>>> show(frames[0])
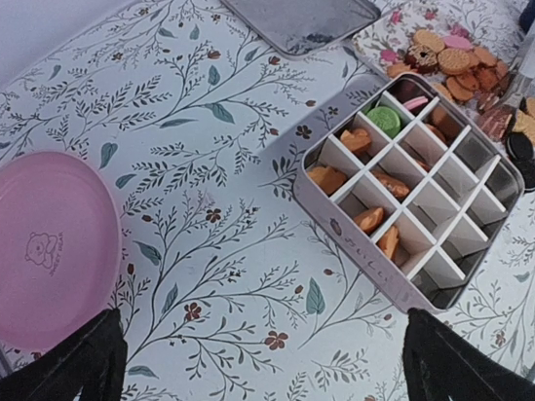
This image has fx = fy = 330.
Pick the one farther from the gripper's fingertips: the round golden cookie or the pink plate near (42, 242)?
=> The round golden cookie
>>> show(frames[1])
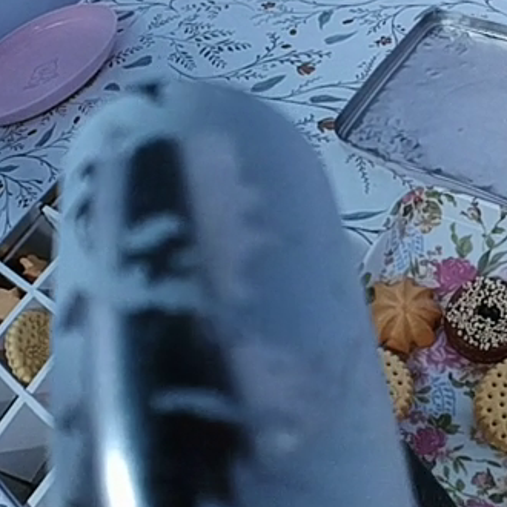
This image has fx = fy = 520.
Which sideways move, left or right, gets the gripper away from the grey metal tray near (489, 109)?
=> Left
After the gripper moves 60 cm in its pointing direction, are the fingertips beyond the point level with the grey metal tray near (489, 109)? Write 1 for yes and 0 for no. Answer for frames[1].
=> 1
